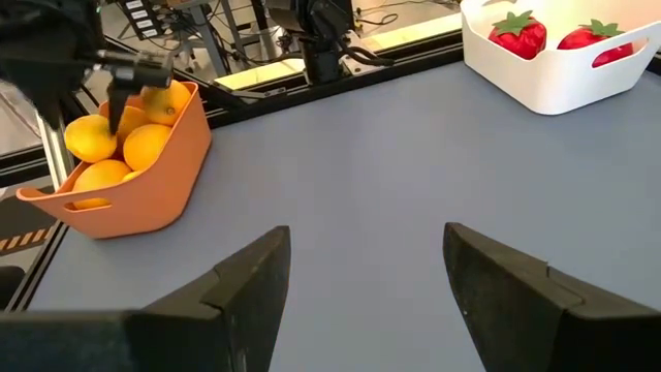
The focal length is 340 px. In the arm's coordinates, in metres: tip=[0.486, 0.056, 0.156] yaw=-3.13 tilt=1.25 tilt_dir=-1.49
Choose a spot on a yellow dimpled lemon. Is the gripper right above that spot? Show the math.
Yellow dimpled lemon: at (148, 138)
Where the gripper would land: below the image
Error right in the image ≈ -0.234 m
Error up in the image ≈ 0.249 m
Image right, in the arm's axes = (cos(yaw), sin(yaw)) = (cos(-3.13), sin(-3.13)) = (-1.000, -0.012)
Image up, in the arm's axes = (-sin(yaw), cos(yaw)) = (0.012, -1.000)
Move = error right · image right + error up · image up = -0.234 · (-1.000, -0.012) + 0.249 · (0.012, -1.000) = (0.237, -0.246) m
Goal = tip + move = (0.486, 0.056) + (0.237, -0.246) = (0.723, -0.190) m
Distance to move = √(0.237² + (-0.246)²) = 0.342 m
Lined up (within 0.02 m)? 0.342 ≥ 0.02, so no
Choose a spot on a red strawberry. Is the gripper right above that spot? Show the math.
Red strawberry: at (517, 34)
Where the gripper would land: below the image
Error right in the image ≈ 0.196 m
Error up in the image ≈ 0.339 m
Image right, in the arm's axes = (cos(yaw), sin(yaw)) = (cos(-3.13), sin(-3.13)) = (-1.000, -0.012)
Image up, in the arm's axes = (-sin(yaw), cos(yaw)) = (0.012, -1.000)
Move = error right · image right + error up · image up = 0.196 · (-1.000, -0.012) + 0.339 · (0.012, -1.000) = (-0.192, -0.341) m
Goal = tip + move = (0.486, 0.056) + (-0.192, -0.341) = (0.294, -0.285) m
Distance to move = √((-0.192)² + (-0.341)²) = 0.391 m
Lined up (within 0.02 m)? 0.391 ≥ 0.02, so no
